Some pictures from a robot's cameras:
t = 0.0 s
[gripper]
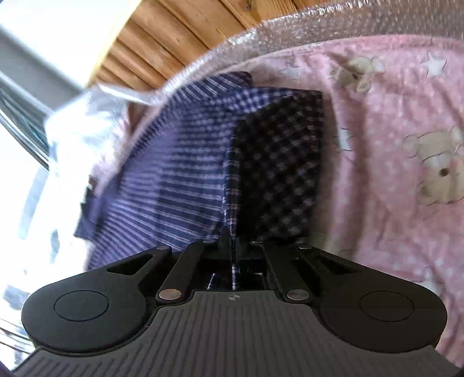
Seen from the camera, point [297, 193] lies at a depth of 14 cm.
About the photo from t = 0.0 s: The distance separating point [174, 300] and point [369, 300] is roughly 6 cm.
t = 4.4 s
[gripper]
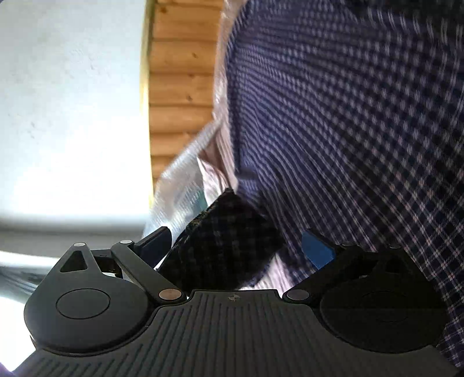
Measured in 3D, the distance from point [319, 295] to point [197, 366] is 4 cm.
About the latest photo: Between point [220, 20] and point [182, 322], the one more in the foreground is point [182, 322].
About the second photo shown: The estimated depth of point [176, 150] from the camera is 62 cm.
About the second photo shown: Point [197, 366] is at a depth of 4 cm.
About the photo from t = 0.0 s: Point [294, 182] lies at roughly 14 cm from the camera.
